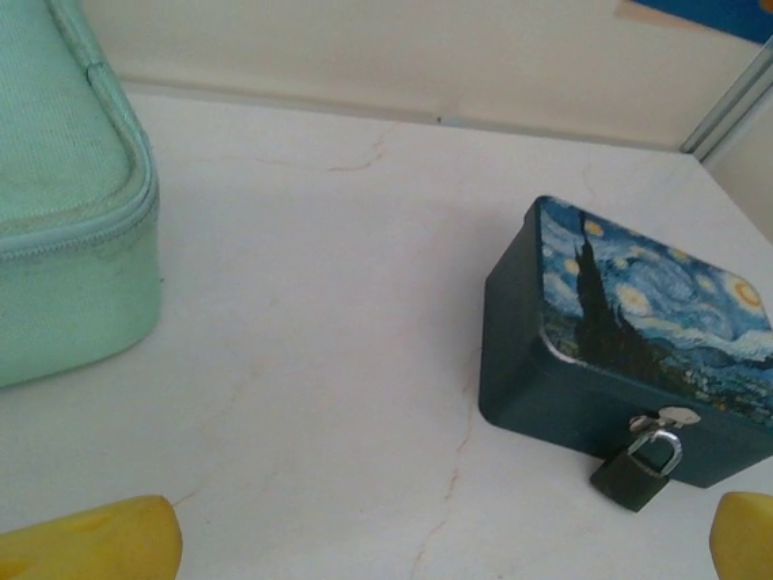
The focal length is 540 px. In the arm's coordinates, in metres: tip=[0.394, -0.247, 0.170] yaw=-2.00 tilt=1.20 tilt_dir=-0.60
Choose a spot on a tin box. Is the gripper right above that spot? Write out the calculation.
Tin box: pixel (543, 367)
Spot straight below the gripper: below the picture
Offset right in the picture ≈ 0.091 m
Offset up in the picture ≈ 0.119 m
Picture right, in the arm's axes = (cos(yaw), sin(yaw)) = (cos(-2.00), sin(-2.00)) = (-0.416, -0.909)
Picture up, in the arm's axes = (-sin(yaw), cos(yaw)) = (0.909, -0.416)
Move = offset right * picture right + offset up * picture up = 0.091 * (-0.416, -0.909) + 0.119 * (0.909, -0.416) = (0.070, -0.132) m
Target = tip + move = (0.394, -0.247) + (0.070, -0.132) = (0.464, -0.379) m
Distance to move = sqrt(0.070^2 + (-0.132)^2) = 0.149 m
Lined up (within 0.02 m)? 0.149 >= 0.02, so no
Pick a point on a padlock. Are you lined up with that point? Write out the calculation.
Padlock: pixel (627, 477)
Spot straight below the gripper: below the picture
Offset right in the picture ≈ 0.168 m
Offset up in the picture ≈ 0.094 m
Picture right, in the arm's axes = (cos(yaw), sin(yaw)) = (cos(-2.00), sin(-2.00)) = (-0.416, -0.909)
Picture up, in the arm's axes = (-sin(yaw), cos(yaw)) = (0.909, -0.416)
Move = offset right * picture right + offset up * picture up = 0.168 * (-0.416, -0.909) + 0.094 * (0.909, -0.416) = (0.016, -0.192) m
Target = tip + move = (0.394, -0.247) + (0.016, -0.192) = (0.410, -0.439) m
Distance to move = sqrt(0.016^2 + (-0.192)^2) = 0.193 m
Lined up (within 0.02 m)? 0.193 >= 0.02, so no
